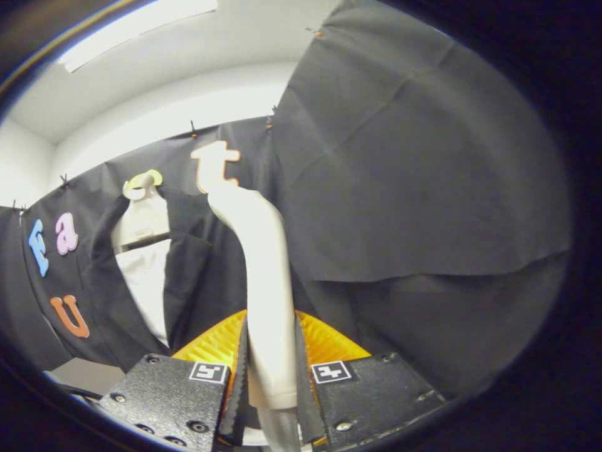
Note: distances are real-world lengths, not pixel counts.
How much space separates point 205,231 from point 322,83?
488 mm

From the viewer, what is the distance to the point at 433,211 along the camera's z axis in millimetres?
291

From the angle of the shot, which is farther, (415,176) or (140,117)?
(140,117)

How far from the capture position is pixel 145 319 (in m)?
0.206

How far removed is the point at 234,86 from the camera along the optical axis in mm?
753

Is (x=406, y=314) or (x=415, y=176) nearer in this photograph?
(x=415, y=176)

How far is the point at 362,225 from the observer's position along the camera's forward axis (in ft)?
1.455

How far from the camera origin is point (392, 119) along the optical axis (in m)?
0.294

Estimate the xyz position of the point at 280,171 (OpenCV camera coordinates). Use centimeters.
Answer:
(-8.0, -26.2, 80.9)

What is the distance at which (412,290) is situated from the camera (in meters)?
0.369

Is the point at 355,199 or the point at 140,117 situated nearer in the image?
the point at 355,199

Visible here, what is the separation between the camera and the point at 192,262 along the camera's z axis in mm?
243

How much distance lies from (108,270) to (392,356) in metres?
0.375

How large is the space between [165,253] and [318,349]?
0.873 feet

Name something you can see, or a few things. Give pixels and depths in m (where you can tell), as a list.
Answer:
- light strip [138, 31]
- pale hanger [142, 220]
- white shirt [147, 282]: 0.229 m
- dark jacket [185, 276]: 0.234 m
- garment steamer [264, 282]

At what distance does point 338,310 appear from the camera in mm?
664

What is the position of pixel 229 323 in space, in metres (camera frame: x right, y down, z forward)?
(-0.044, 0.073, 0.110)

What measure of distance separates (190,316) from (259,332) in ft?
0.657
